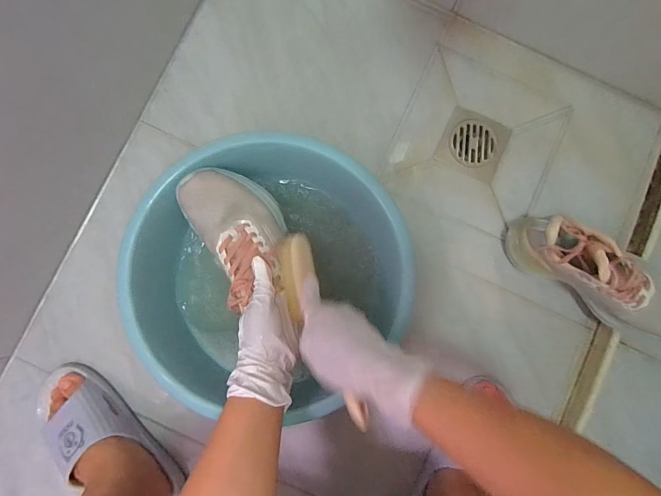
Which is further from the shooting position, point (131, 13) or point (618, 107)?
point (618, 107)

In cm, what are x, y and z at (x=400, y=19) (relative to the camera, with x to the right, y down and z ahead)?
(11.7, -38.3, 57.3)

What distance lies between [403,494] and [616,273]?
0.424 metres

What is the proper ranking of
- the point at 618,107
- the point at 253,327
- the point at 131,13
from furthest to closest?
the point at 618,107
the point at 131,13
the point at 253,327

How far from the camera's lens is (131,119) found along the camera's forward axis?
1.717 ft

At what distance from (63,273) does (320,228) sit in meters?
0.389

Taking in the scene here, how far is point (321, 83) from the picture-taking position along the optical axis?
562 mm

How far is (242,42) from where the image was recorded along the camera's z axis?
21.95 inches

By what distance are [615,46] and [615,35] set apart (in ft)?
0.056

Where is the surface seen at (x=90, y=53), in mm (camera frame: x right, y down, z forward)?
(-322, -260, 458)

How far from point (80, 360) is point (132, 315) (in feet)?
0.697

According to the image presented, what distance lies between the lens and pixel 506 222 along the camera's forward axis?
54.2cm

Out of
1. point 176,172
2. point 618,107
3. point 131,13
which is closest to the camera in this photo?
point 176,172

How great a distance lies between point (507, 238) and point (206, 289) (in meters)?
0.456

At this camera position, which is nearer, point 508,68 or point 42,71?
point 42,71

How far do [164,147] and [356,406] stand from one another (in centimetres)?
47.5

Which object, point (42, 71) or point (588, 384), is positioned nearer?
point (42, 71)

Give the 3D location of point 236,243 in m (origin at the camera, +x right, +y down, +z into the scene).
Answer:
(-0.115, -0.005, 0.417)

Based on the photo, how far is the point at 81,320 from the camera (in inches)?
20.12

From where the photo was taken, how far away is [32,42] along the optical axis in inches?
15.57

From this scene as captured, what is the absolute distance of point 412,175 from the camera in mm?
554

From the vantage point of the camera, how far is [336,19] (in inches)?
22.59

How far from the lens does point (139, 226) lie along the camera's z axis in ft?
1.284
